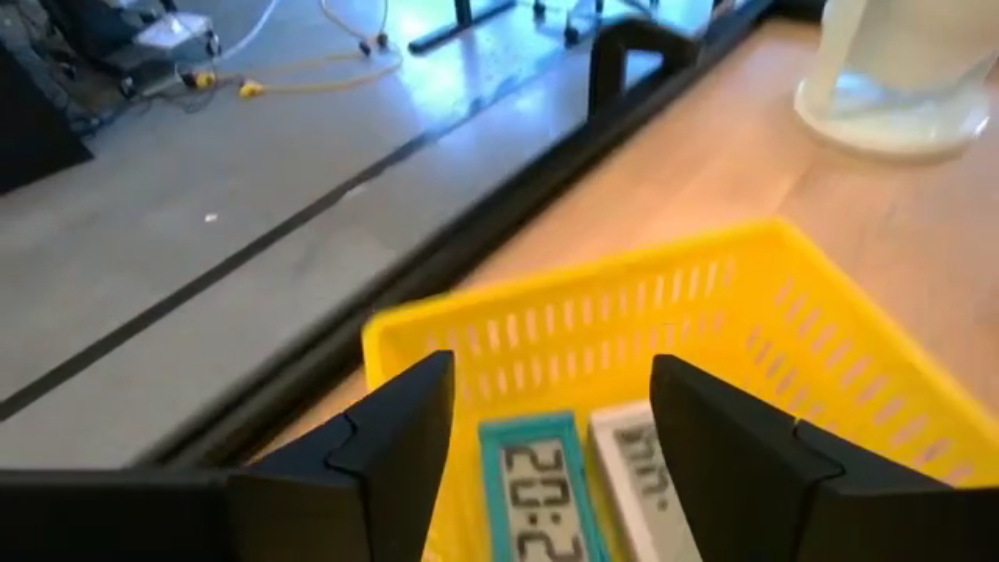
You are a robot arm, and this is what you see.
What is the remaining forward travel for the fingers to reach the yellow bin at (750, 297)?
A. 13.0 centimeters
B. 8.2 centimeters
B
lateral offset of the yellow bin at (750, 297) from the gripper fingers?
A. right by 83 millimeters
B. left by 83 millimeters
A
